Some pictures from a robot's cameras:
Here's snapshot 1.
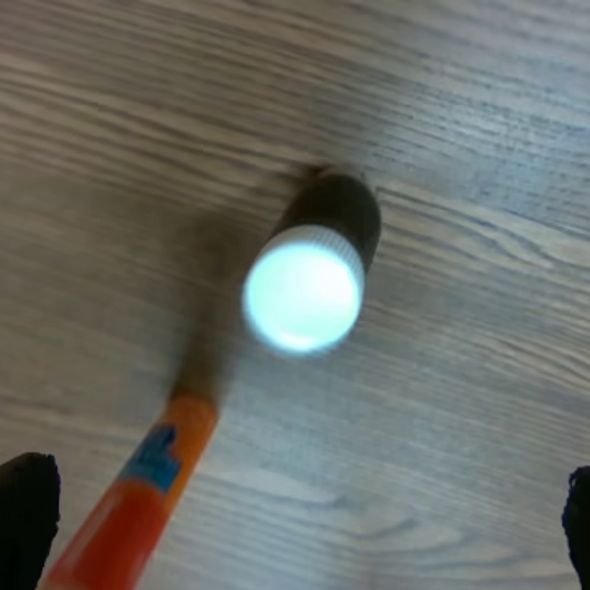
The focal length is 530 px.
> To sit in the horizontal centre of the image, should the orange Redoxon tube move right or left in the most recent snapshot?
right
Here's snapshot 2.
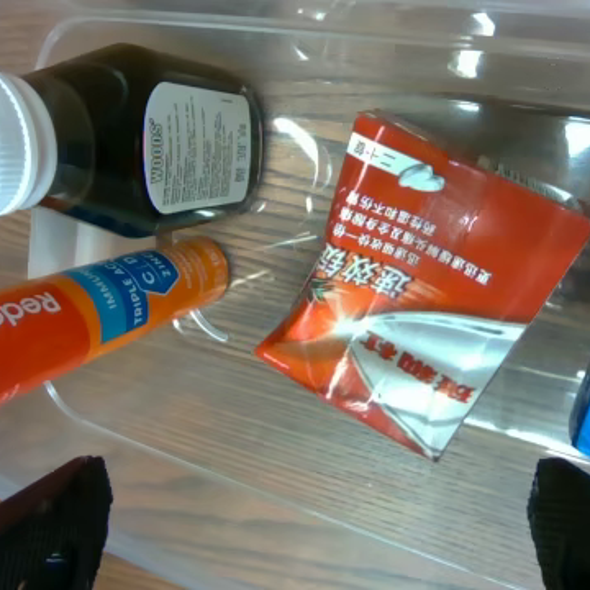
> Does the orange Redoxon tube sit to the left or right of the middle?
left
